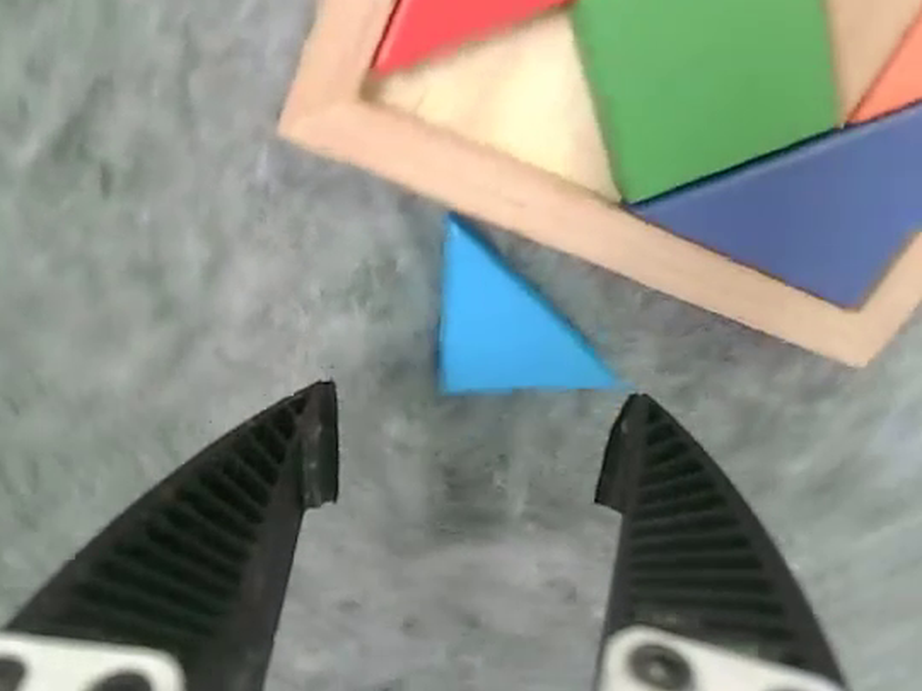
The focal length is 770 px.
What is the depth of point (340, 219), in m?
0.14
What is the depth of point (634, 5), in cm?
11.8
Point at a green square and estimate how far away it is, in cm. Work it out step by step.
Pixel: (707, 46)
Edge pixels: (596, 100), (825, 14)
Apparent span = sqrt((825 - 596)^2 + (100 - 14)^2) = 245 px
True span: about 3.7 cm
Depth = focal length * true span / apparent span = 770 * 3.7 / 245 = 11.6 cm
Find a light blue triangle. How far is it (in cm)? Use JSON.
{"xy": [506, 342], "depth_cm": 14.7}
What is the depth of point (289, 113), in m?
0.12
